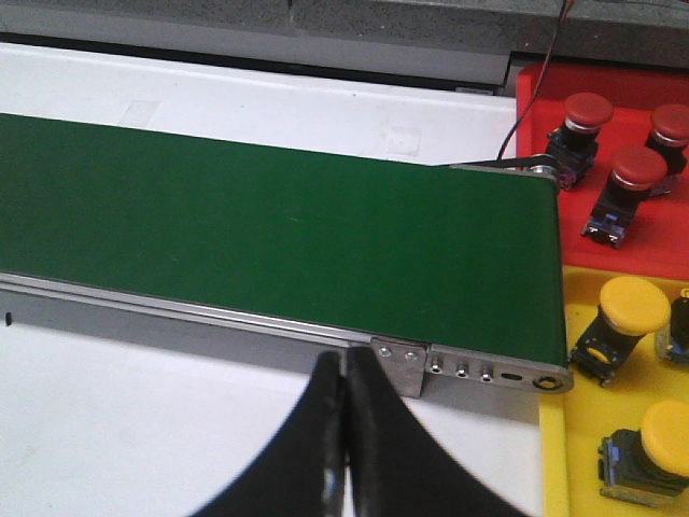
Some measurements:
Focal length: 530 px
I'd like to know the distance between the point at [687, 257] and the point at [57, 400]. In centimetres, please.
47.9 cm.
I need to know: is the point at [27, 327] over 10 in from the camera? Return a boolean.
True
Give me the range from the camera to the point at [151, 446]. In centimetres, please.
34.4 cm.
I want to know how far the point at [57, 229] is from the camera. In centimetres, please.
36.9 cm.
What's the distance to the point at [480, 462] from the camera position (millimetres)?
333 mm.
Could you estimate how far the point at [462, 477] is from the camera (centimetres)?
6.9 cm.
